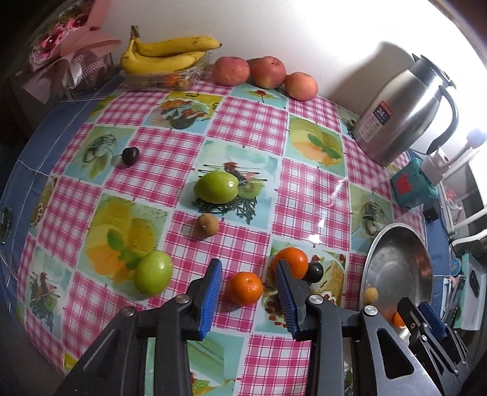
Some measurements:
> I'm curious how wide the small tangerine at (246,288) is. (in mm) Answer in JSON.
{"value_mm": 39}
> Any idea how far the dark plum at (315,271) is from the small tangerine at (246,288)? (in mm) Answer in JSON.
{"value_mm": 85}
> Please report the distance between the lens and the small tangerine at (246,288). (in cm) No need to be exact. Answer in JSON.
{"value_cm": 17}
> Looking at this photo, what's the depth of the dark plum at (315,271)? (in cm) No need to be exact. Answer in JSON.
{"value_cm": 20}
